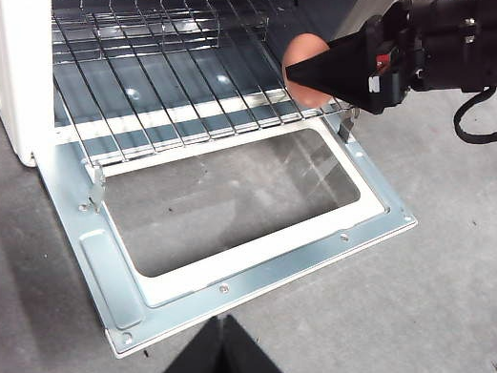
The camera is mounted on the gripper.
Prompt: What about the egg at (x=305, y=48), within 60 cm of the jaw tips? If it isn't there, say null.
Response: Yep.

